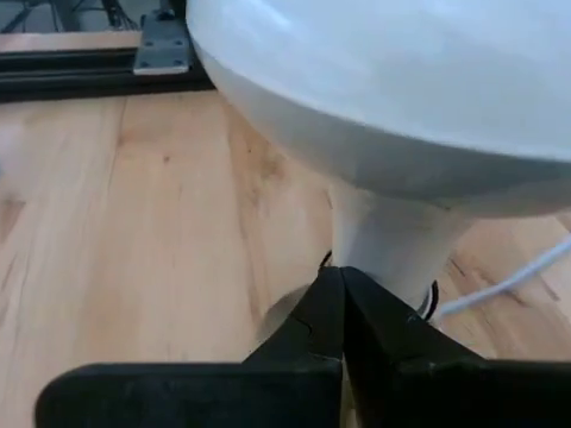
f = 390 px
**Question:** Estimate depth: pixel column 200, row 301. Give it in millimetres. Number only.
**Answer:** 212

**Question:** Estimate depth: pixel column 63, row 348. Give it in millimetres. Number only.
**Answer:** 192

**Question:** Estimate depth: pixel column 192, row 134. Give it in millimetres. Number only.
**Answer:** 334

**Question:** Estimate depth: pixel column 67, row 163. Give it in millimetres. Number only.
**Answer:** 303

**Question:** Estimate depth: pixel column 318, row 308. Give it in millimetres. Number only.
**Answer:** 76

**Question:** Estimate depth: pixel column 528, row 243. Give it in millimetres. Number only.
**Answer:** 244

